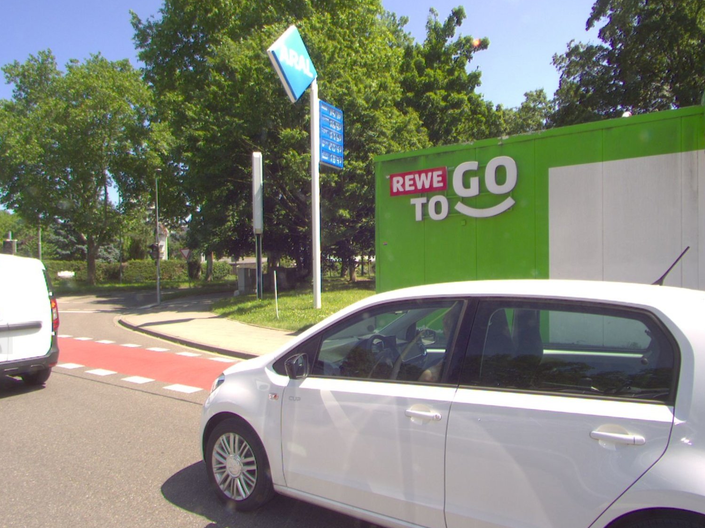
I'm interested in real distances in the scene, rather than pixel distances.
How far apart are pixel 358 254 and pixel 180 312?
1543 cm

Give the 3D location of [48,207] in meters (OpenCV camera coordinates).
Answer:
(-26.85, -4.83, 40.82)

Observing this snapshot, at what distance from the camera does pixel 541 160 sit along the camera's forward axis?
8.48 metres

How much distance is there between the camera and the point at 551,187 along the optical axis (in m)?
8.40

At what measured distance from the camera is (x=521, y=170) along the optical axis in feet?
28.4

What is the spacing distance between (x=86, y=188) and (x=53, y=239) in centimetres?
2990

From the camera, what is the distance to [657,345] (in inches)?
99.1

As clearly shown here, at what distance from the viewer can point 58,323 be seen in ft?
20.8

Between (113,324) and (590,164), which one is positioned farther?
(113,324)

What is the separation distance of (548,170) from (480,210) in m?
1.37

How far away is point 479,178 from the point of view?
355 inches

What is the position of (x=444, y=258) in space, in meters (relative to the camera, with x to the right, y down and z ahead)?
(1.90, -0.10, 9.49)

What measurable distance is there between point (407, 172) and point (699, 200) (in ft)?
16.8

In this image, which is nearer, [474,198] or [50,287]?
[50,287]

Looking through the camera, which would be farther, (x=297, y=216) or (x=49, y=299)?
(x=297, y=216)

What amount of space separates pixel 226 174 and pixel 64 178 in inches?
971

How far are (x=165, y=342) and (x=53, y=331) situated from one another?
14.5ft

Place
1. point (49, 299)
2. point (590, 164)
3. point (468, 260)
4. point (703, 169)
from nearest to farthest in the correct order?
1. point (49, 299)
2. point (703, 169)
3. point (590, 164)
4. point (468, 260)

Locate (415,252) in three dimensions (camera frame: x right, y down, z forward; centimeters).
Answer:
(135, -25, 983)

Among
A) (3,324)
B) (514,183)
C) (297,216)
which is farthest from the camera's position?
(297,216)

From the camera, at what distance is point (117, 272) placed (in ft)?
190

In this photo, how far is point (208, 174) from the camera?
25.3 m

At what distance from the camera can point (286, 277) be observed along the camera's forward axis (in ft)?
95.2
